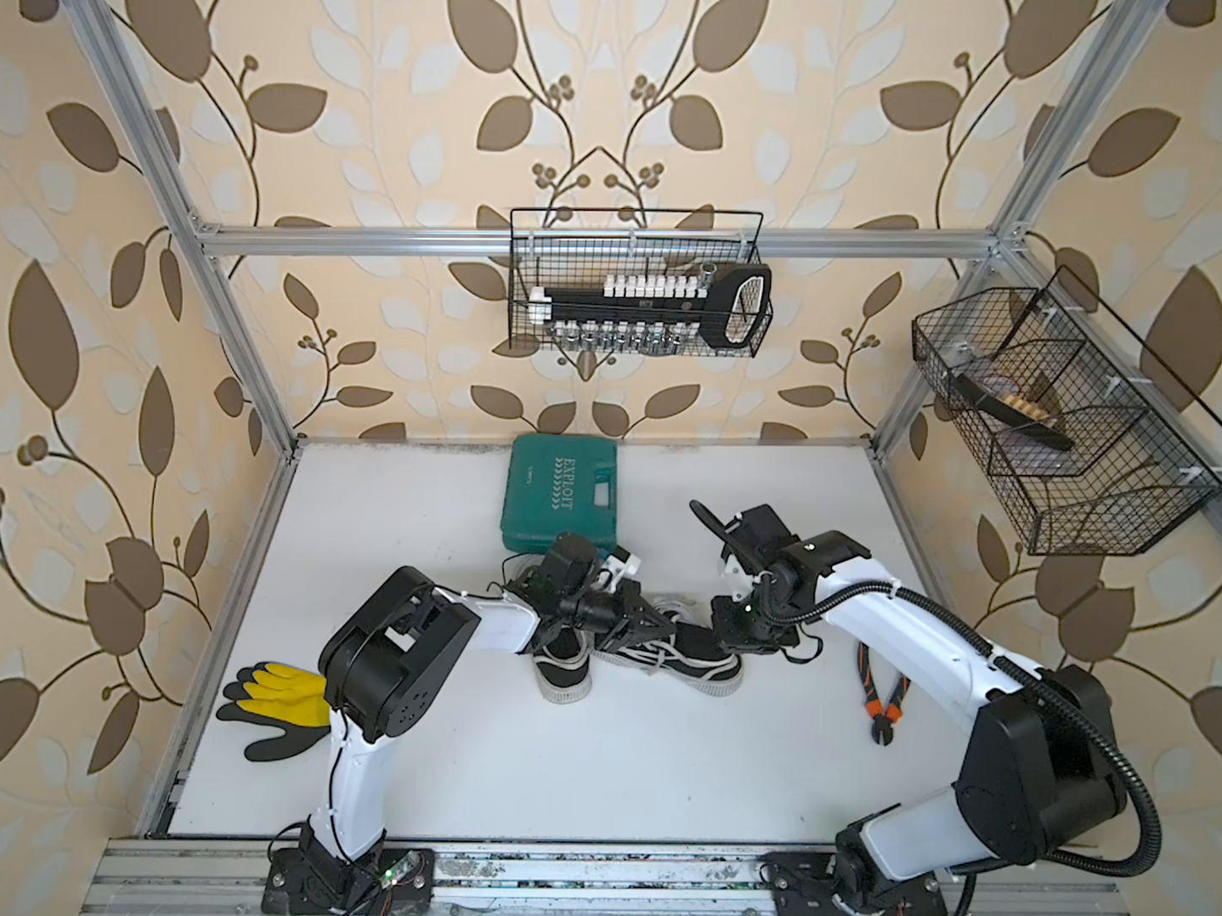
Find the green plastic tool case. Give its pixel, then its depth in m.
(559, 486), 1.092 m
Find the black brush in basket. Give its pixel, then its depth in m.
(1004, 398), 0.765 m
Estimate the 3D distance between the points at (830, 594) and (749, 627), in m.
0.17
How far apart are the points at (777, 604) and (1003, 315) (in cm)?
67.1
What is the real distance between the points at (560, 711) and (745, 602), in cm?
31.4
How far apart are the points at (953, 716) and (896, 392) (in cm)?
85.7
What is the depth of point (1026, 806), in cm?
42.9
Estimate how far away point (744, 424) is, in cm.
123.7
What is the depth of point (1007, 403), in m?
0.76
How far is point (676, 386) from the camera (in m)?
1.16
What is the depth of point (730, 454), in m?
1.22
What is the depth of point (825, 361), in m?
1.12
